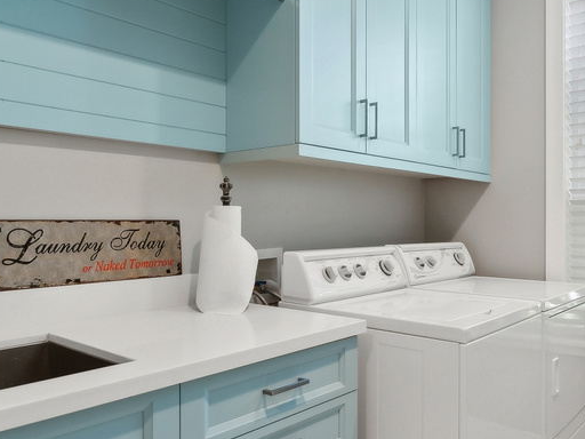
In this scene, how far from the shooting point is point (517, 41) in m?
2.63

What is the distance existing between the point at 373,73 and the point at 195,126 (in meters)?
0.64

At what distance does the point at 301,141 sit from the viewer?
161 cm

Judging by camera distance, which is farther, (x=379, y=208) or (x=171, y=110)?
(x=379, y=208)

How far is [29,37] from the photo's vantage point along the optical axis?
1.43m

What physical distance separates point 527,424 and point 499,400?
0.86 feet

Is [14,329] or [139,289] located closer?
[14,329]

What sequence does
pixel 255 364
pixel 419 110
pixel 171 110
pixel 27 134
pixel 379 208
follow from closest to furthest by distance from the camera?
pixel 255 364, pixel 27 134, pixel 171 110, pixel 419 110, pixel 379 208

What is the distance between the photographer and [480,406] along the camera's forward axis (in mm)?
1431

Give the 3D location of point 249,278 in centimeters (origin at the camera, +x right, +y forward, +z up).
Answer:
(-13, 165, -18)

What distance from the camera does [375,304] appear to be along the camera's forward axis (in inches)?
70.2

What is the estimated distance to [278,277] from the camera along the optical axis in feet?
6.58

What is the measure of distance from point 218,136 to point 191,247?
15.1 inches

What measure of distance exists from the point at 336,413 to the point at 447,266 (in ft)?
4.07

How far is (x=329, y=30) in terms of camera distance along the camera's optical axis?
173cm

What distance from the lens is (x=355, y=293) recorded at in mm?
1890

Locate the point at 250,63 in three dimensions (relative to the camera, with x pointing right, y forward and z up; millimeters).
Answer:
(-132, 1771, 501)

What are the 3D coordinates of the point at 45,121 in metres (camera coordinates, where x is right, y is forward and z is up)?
(-0.64, 1.44, 0.25)

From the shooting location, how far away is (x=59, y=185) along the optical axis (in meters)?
1.51

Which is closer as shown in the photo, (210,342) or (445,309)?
(210,342)

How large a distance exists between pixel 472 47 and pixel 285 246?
1325 millimetres

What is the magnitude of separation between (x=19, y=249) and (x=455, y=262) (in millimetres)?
1882

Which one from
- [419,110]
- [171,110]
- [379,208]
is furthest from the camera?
[379,208]
